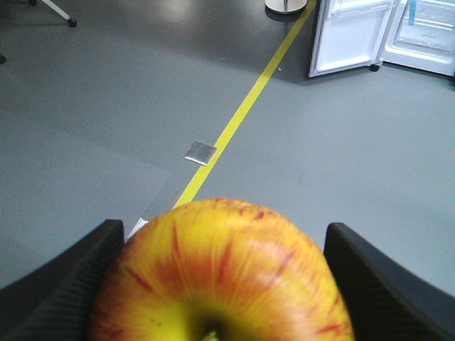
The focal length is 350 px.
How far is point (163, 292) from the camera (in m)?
0.090
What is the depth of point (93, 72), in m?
2.026
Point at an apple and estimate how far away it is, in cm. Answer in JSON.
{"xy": [218, 269], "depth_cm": 8.7}
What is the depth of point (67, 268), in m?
0.087
